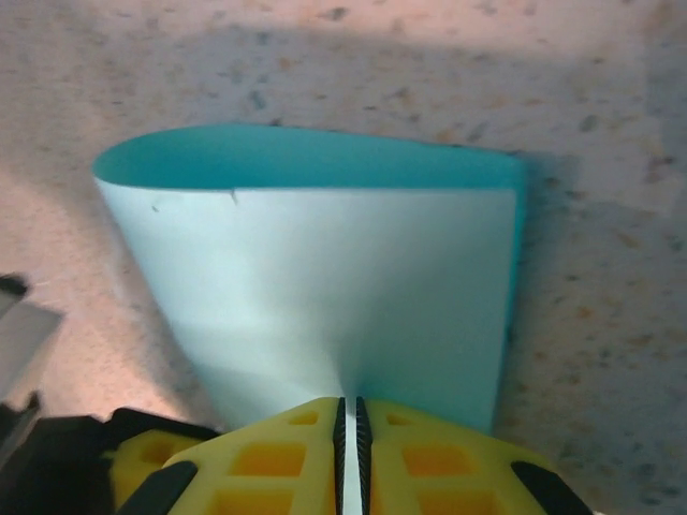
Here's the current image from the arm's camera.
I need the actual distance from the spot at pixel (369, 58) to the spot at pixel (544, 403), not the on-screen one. about 0.067 m
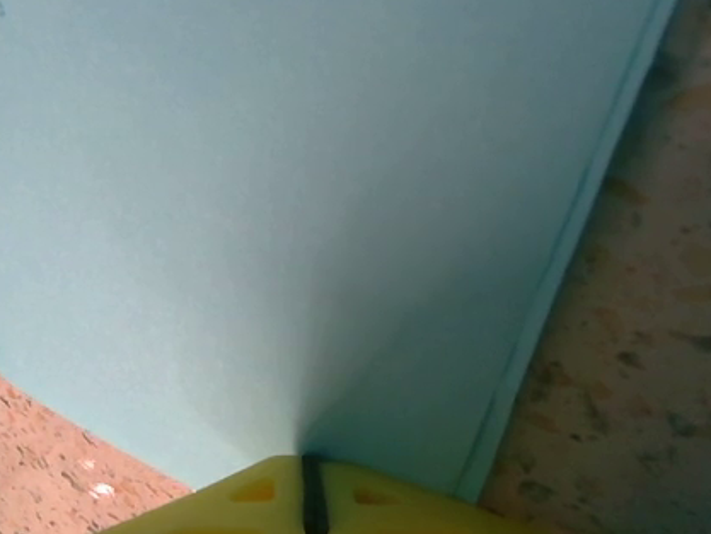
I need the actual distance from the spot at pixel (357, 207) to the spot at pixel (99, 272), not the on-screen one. about 0.047 m
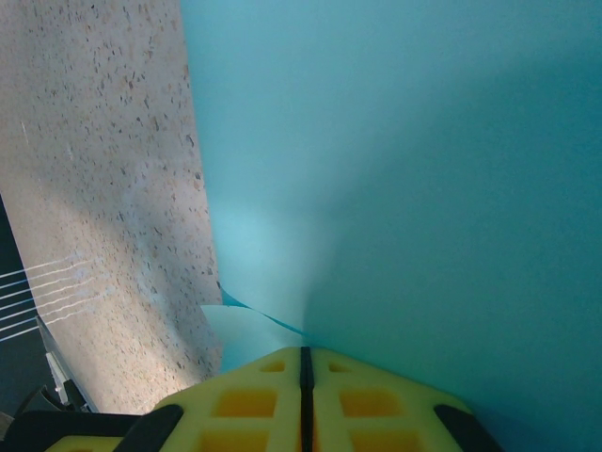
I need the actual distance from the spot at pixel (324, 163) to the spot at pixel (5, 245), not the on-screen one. about 0.705 m
